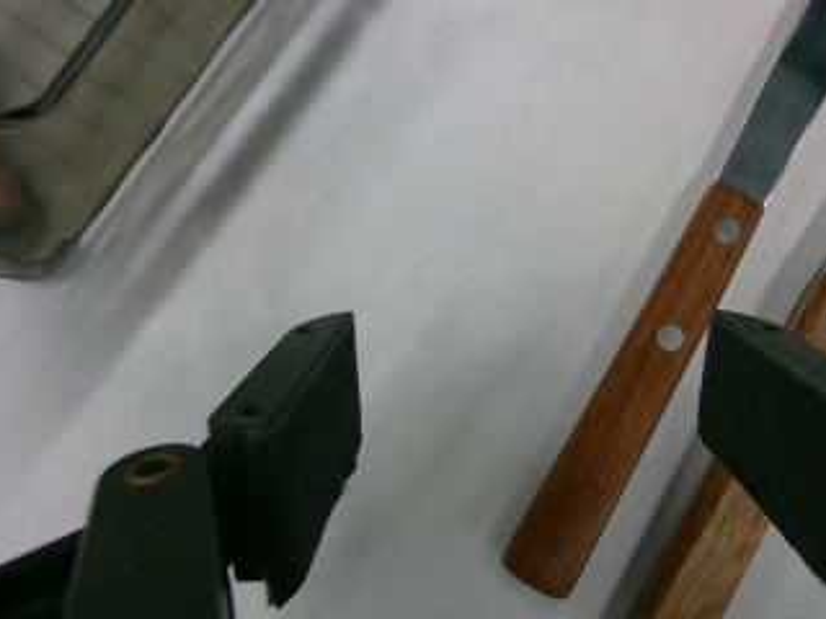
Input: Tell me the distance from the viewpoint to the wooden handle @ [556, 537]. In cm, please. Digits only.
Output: 12
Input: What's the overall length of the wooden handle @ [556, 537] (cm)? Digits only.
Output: 10
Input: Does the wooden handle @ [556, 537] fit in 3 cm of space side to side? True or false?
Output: true
